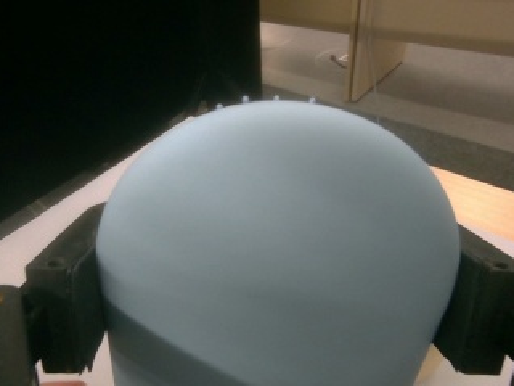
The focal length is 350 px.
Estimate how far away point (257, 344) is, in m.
0.067
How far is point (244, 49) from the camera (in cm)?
141.2
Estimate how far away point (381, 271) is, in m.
0.066
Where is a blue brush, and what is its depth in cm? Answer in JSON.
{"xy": [280, 242], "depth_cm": 6.5}
